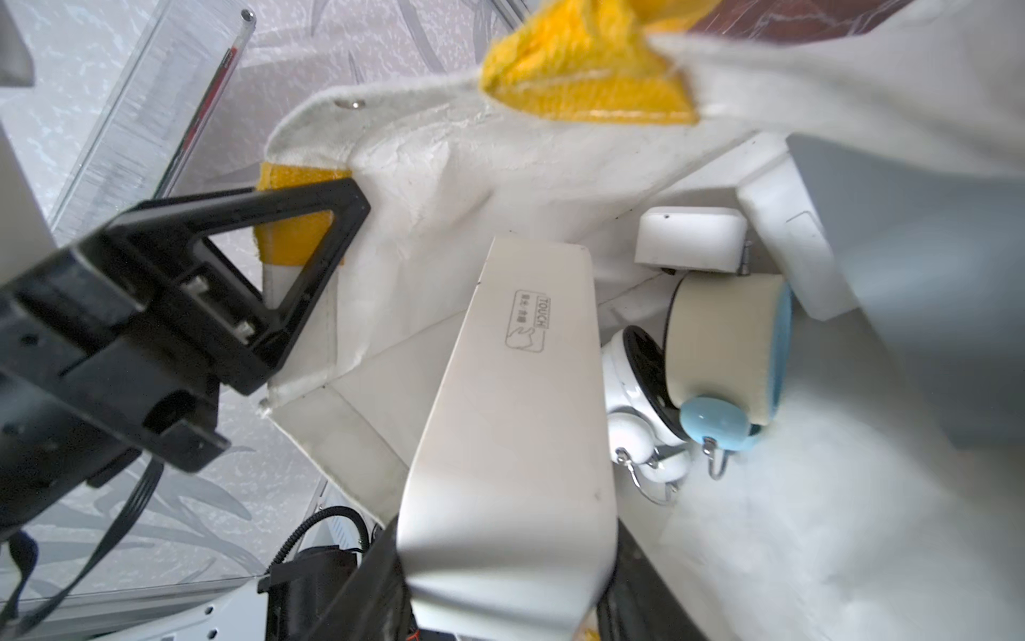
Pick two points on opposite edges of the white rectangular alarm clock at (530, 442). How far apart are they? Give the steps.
Actual span ≈ 4.4 cm
Edges: (424, 429), (609, 452)
Span in the image = √((609 − 424)² + (452 − 429)²) = 186 px
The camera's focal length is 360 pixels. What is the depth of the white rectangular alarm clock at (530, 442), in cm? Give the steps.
Distance = focal length × actual span / span in the image = 360 × 4.4 / 186 = 8.5 cm
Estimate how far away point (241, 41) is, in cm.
36.9
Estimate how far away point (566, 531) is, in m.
0.074
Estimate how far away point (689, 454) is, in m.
0.242
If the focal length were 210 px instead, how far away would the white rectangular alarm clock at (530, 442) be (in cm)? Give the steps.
Distance = focal length × actual span / span in the image = 210 × 4.4 / 186 = 5.0 cm
